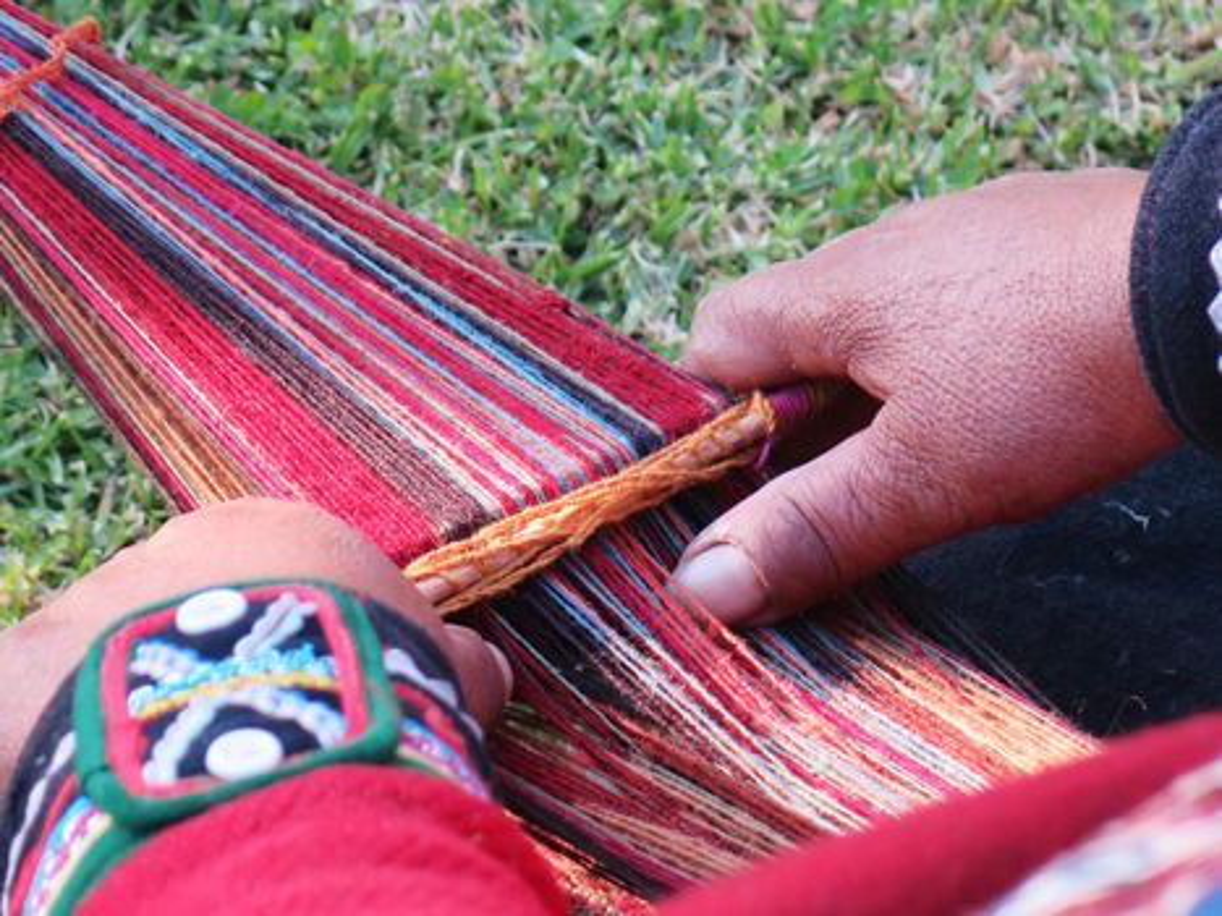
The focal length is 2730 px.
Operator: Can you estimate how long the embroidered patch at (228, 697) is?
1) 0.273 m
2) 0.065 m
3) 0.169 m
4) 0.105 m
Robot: 2
